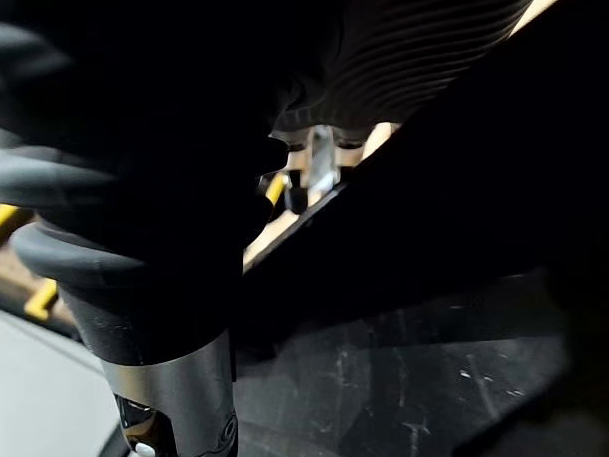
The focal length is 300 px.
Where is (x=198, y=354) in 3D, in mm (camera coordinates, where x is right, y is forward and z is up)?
(-26, 74, -31)

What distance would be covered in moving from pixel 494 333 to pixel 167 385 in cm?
9.3

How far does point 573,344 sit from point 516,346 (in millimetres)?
15

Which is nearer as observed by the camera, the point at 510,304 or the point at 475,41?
the point at 475,41

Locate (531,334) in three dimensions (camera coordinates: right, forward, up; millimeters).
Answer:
(63, 83, -29)

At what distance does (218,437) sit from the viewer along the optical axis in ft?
0.288

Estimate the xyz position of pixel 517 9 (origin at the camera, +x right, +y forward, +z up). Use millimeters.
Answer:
(46, 67, 48)

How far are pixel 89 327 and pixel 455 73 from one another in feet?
0.328

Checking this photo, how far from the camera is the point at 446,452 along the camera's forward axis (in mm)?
89

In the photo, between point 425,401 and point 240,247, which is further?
point 425,401

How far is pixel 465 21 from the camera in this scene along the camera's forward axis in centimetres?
5.9

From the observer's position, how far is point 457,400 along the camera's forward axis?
0.090 metres

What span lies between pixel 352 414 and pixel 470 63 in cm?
12.3

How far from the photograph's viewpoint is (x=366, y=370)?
0.398 ft

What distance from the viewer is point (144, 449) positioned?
78 millimetres

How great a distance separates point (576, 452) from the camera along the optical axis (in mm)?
65

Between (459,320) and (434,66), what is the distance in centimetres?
7.7

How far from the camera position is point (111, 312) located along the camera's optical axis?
63 mm

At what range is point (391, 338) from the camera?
117 millimetres

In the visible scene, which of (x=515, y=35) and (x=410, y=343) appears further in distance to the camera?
(x=410, y=343)
